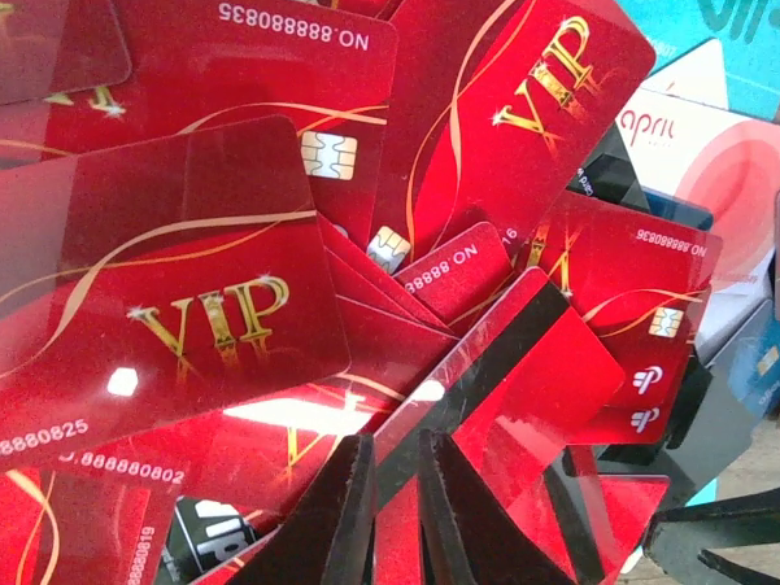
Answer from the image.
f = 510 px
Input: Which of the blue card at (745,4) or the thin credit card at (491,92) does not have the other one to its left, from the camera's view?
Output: The thin credit card.
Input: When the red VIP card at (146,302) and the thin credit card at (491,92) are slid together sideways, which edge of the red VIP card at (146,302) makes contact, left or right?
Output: Right.
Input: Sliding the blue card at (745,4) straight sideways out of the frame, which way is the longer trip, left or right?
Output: Left.
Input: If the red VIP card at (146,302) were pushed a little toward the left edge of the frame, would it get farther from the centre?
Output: Yes.
